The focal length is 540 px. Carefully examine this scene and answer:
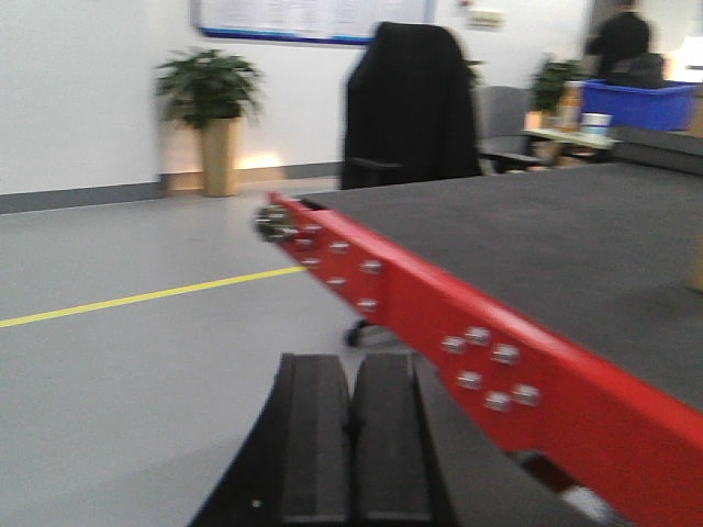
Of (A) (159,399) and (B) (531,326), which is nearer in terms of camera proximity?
(B) (531,326)

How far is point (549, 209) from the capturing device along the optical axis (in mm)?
911

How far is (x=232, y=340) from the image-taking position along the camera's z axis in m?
1.937

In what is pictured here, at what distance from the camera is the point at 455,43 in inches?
73.20

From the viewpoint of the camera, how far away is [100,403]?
5.226 feet

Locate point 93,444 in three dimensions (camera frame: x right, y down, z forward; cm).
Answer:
(-68.2, 52.7, 143.6)

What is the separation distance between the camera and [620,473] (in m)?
0.365

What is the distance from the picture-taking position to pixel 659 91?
174.9 cm

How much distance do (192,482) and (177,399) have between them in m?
0.346

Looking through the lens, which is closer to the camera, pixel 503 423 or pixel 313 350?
pixel 503 423

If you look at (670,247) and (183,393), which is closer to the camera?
(670,247)

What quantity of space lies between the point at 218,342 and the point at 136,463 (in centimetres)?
59.3

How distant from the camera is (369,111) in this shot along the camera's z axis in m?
1.767

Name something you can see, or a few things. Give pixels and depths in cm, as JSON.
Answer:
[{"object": "blue plastic bin", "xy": [643, 104], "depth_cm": 178.7}]

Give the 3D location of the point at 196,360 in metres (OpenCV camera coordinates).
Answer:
(-0.521, 0.387, 1.813)

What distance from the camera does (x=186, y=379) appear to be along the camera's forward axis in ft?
5.627

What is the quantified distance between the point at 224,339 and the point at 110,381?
15.61 inches

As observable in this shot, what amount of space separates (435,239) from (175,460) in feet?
3.393
